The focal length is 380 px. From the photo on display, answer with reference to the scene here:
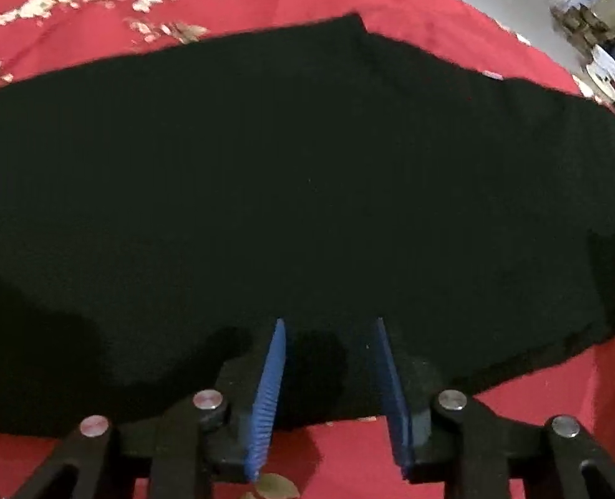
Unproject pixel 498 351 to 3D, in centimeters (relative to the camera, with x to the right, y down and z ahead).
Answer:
(8.7, 4.8, 15.7)

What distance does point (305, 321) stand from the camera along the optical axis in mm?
149

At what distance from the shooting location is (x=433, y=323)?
0.523ft

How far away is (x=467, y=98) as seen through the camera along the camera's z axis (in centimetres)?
22.2

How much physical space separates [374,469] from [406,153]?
0.154m

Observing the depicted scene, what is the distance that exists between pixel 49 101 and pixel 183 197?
9.7cm

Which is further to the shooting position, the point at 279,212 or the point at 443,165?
the point at 443,165

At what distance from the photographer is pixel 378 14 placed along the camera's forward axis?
25.7 centimetres

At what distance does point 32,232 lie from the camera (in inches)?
5.18

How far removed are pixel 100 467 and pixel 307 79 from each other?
0.650 feet

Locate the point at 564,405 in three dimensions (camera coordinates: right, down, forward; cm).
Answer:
(14.0, 8.9, 16.5)

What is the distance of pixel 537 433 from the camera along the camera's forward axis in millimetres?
69

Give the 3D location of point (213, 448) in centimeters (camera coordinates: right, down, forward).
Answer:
(-2.0, 4.2, 7.1)

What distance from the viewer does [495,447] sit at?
61 millimetres

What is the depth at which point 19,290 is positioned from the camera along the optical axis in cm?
12.2

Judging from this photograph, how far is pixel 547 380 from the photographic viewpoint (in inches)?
6.64

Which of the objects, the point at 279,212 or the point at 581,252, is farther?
the point at 581,252

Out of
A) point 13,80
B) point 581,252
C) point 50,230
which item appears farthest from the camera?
point 581,252

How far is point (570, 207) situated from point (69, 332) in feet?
0.937

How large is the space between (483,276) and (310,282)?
0.283 feet

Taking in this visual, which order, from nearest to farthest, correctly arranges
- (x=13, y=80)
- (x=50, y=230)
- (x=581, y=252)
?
(x=50, y=230)
(x=13, y=80)
(x=581, y=252)

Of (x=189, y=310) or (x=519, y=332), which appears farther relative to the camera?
(x=519, y=332)

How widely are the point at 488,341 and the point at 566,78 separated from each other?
0.385 m
